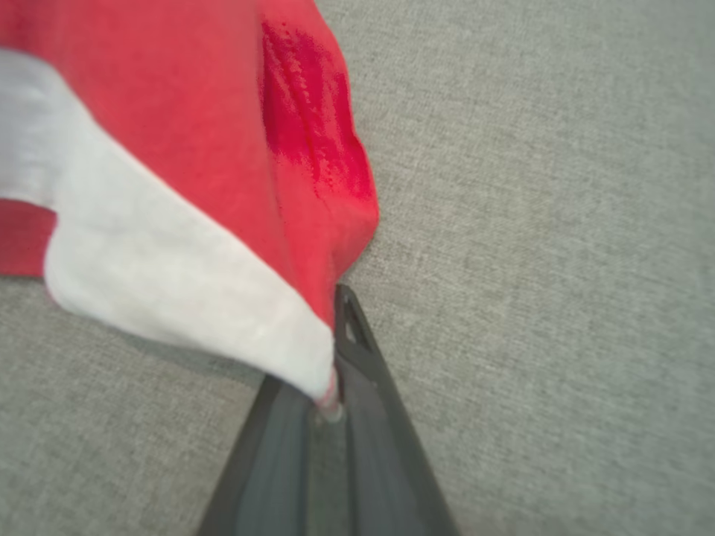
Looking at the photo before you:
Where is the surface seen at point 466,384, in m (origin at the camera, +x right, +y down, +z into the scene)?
(0.027, 0.029, 0.096)

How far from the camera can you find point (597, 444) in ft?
0.310

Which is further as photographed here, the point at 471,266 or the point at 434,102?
the point at 434,102

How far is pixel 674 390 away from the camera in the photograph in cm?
10.1

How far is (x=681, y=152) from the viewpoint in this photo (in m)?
0.132

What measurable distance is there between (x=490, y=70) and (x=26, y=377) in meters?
0.181

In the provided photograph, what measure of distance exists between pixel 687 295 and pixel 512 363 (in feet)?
0.186

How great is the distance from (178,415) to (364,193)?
75 millimetres

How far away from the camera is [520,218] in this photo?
11.6 centimetres

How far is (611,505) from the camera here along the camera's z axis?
90 millimetres

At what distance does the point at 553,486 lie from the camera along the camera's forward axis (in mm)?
90

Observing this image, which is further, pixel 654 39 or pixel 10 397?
pixel 654 39

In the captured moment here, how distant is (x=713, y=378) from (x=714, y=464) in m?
0.021

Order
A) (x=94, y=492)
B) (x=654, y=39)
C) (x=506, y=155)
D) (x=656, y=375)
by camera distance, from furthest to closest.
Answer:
(x=654, y=39)
(x=506, y=155)
(x=656, y=375)
(x=94, y=492)

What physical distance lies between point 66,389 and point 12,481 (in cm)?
2.5

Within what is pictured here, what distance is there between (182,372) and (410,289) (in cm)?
6.5

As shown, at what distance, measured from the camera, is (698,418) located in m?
0.099

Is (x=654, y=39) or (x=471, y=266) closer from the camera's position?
(x=471, y=266)

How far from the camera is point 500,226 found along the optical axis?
11.4 centimetres

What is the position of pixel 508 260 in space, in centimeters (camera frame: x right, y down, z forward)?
(4.3, -0.2, 11.0)

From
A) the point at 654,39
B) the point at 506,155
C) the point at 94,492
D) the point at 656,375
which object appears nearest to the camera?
the point at 94,492

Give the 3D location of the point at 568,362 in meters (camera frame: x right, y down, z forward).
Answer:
(0.054, 0.025, 0.101)

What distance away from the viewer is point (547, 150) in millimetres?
127
